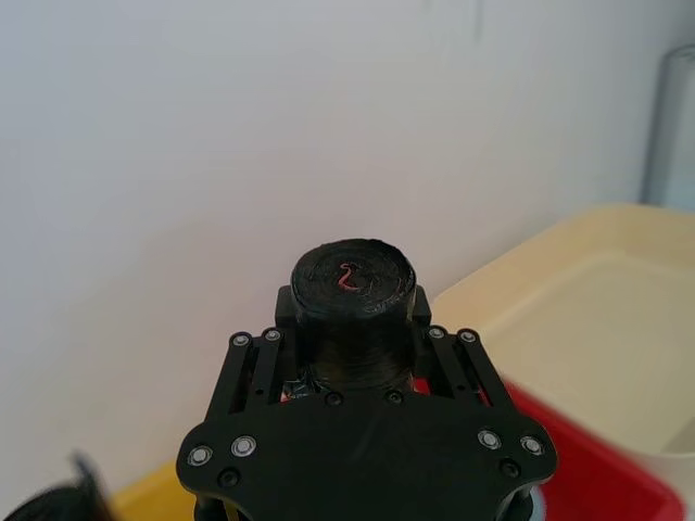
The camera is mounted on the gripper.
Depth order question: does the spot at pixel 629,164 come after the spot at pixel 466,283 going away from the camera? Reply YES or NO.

YES

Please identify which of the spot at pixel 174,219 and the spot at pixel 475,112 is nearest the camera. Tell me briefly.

The spot at pixel 174,219.

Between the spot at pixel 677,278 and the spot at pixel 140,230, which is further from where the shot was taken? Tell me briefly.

The spot at pixel 677,278, by depth.

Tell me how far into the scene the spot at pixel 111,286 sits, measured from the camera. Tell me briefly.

319 millimeters.

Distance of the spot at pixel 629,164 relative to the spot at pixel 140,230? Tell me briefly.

Straight line: 679 millimeters.

